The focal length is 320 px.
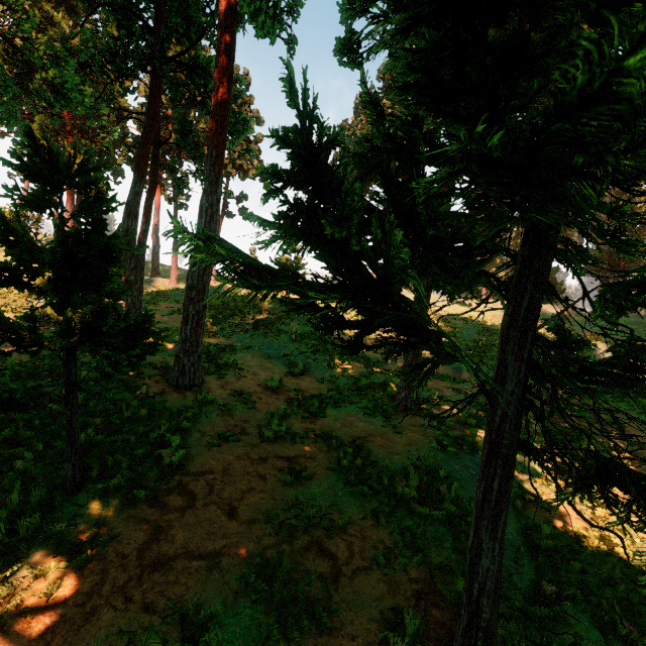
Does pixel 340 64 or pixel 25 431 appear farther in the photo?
pixel 340 64

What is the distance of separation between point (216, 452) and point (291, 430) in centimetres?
217

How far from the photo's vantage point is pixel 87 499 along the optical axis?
19.0 ft

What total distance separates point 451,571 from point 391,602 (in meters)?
1.30

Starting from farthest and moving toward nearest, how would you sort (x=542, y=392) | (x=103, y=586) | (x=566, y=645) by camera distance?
1. (x=566, y=645)
2. (x=103, y=586)
3. (x=542, y=392)

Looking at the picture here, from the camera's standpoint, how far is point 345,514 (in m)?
6.45

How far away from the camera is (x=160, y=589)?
15.1ft

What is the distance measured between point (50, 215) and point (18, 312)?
21040 millimetres

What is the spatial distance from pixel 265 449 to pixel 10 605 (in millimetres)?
4841

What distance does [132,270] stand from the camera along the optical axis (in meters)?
15.6

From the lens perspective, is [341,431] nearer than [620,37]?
No

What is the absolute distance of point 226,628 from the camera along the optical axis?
429 centimetres

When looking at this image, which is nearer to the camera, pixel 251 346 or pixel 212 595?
pixel 212 595

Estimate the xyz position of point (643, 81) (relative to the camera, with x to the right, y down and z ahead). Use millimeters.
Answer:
(801, -604, 807)

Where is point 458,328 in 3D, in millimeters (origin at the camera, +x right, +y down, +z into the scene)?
(11506, 471, 27375)

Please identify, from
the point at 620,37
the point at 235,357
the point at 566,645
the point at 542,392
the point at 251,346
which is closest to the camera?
the point at 620,37

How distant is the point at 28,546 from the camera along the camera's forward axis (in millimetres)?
4992

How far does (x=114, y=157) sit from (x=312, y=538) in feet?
165

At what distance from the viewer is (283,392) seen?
40.6ft

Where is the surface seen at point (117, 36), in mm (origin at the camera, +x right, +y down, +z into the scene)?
(-8903, -12403, 14000)

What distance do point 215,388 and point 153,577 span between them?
273 inches

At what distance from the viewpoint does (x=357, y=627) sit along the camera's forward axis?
14.8ft

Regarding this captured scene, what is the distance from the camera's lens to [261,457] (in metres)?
7.91
